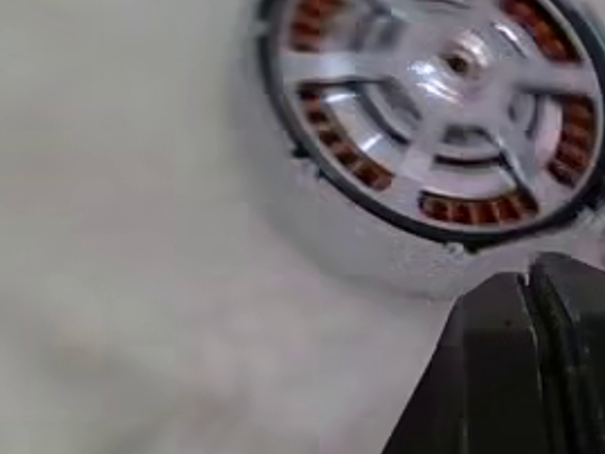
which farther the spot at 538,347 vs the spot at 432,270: spot at 432,270
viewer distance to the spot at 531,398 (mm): 70
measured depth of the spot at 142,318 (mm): 190
